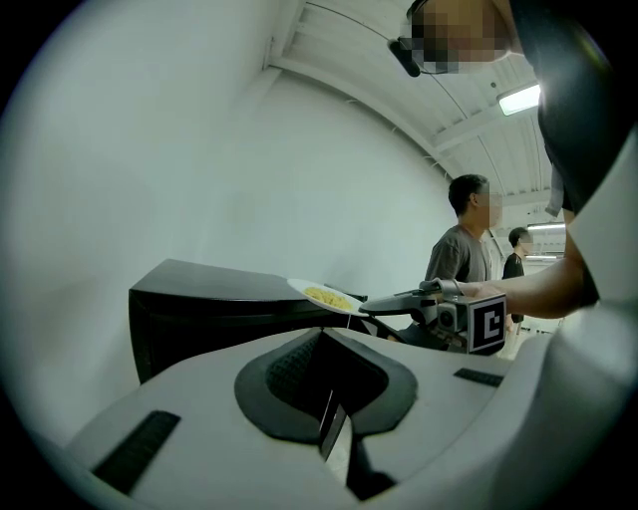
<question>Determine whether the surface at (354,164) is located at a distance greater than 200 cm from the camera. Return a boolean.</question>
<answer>false</answer>
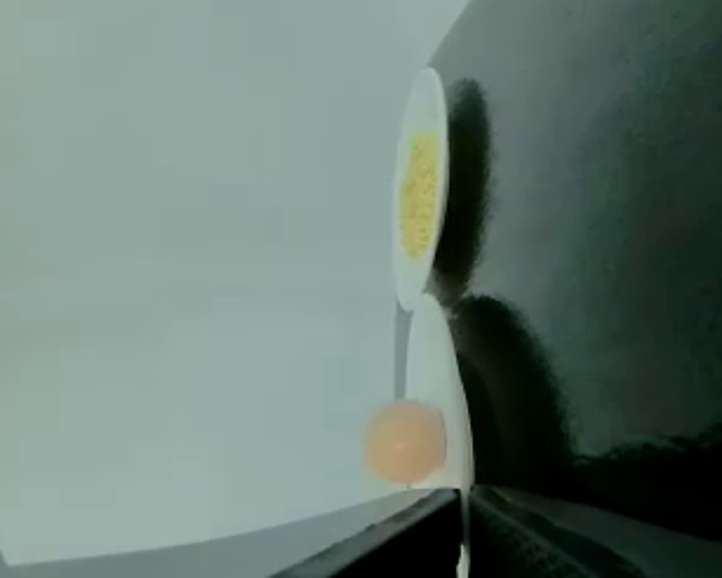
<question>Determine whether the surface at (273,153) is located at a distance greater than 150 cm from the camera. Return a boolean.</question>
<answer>false</answer>
